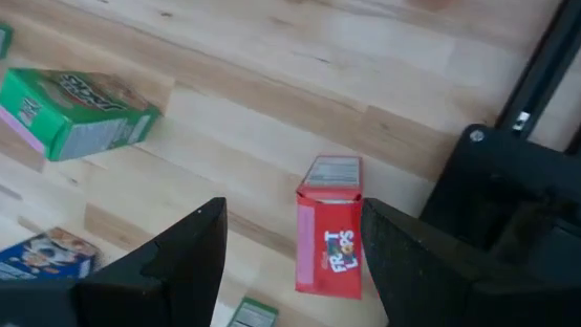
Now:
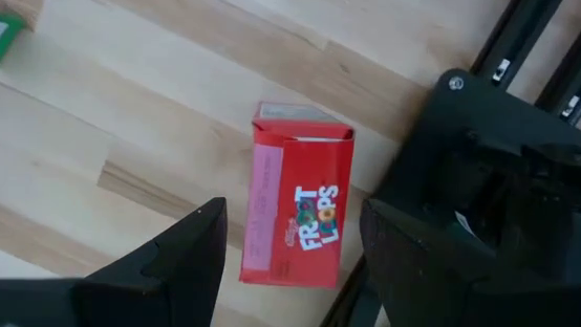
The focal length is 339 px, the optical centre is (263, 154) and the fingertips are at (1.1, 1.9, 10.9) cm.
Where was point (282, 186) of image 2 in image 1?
[316, 231]
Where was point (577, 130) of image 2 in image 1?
out of view
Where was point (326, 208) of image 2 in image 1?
[346, 245]
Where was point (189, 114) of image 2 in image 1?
[268, 167]
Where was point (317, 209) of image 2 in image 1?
[340, 245]
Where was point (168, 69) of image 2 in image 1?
[251, 136]
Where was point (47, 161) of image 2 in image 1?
[174, 202]
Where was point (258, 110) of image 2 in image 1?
[312, 167]
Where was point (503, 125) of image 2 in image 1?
[527, 169]
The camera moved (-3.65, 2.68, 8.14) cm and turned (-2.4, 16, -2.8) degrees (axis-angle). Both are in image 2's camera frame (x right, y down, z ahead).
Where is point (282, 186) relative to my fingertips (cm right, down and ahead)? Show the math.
Same point in image 1: (316, 231)
Lens distortion: small
Corrected for the turn = (316, 231) rotated by (2.4, -16, 2.8) degrees = (217, 216)
Disparity in x = 217 - 282 = -65 px
Pixels from centre = 217 - 263 = -46 px
Depth = (focal length × move right - pixels from centre × move ahead) / disparity = (339 × (-3.65) - (-46) × 8.14) / (-65) = (-1237.35 - (-374.44)) / (-65) = -862.91 / (-65) = 13.3 cm
Right of the camera = (x - centre x) × depth / focal length = (282 - 263) × 13.3 / 339 = 0.7 cm
Down from the camera = (y - centre y) × depth / focal length = (186 - 154) × 13.3 / 339 = 1.3 cm
From the fingertips = (right, down, depth) - fingertips = (0.7, 1.3, 13.3) - (1.1, 1.9, 10.9) = (-0.4, -0.6, 2.4) cm
Between the fingers? no
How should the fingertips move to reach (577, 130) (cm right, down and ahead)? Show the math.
Same point in image 1: out of view, so can't triangulate
Depth ≈ 22.2 cm
Right of the camera ≈ 20.9 cm
Down from the camera ≈ -1.6 cm
From the fingertips = (right, down, depth) - fingertips = (20.9, -1.6, 22.2) - (1.1, 1.9, 10.9) = (19.8, -3.5, 11.3) cm
Between the fingers? no
